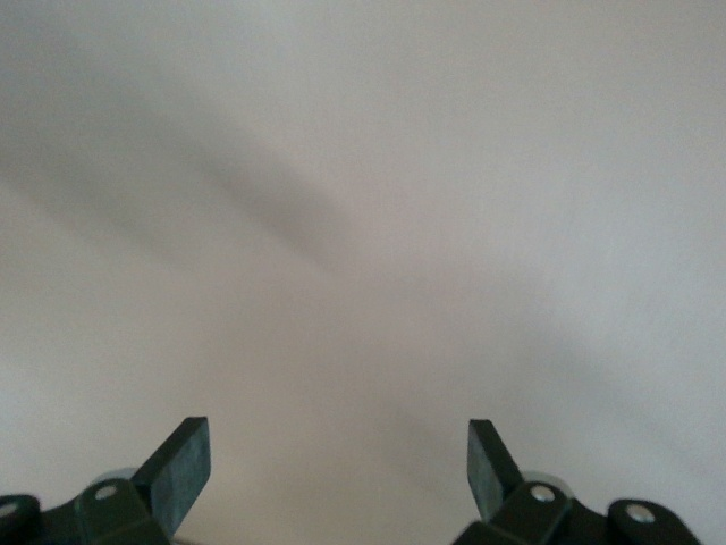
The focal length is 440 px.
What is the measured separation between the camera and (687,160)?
26.9cm

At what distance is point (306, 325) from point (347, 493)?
147mm

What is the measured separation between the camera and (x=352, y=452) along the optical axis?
33.7 cm

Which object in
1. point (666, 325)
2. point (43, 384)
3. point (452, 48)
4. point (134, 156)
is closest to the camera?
point (452, 48)

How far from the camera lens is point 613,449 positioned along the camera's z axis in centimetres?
33.3

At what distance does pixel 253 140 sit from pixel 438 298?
156 mm

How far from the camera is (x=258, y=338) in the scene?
1.016ft

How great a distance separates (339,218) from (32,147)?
0.198m

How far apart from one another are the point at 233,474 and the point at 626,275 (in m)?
0.324

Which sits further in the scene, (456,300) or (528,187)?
(456,300)

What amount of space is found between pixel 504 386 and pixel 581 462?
94 mm

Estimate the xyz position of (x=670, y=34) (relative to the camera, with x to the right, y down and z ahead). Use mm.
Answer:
(174, -138, 249)

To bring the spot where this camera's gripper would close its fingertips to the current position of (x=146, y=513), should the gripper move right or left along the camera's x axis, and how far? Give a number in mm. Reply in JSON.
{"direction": "left", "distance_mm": 37}

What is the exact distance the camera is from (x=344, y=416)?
1.074 ft

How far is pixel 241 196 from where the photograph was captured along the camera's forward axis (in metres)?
0.281

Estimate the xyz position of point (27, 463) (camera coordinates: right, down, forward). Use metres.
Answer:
(-0.268, 0.148, 0.346)

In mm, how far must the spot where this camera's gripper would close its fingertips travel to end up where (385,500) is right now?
220

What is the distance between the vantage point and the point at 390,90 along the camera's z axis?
26.0 cm

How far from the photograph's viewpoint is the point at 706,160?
26.9cm

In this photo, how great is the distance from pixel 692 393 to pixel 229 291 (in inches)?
13.38

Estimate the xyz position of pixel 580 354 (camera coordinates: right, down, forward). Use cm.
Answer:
(15.1, 5.5, 31.0)

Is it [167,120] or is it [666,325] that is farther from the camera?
[666,325]

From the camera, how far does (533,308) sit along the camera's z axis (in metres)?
0.300

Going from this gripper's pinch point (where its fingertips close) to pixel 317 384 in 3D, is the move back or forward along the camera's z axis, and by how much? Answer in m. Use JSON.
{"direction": "forward", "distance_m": 0.156}

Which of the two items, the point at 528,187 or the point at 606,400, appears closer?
the point at 528,187

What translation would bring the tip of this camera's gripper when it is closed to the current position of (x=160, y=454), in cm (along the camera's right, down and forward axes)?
(-4.8, -1.2, -4.2)

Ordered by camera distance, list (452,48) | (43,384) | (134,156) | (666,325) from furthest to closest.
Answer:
(43,384)
(666,325)
(134,156)
(452,48)
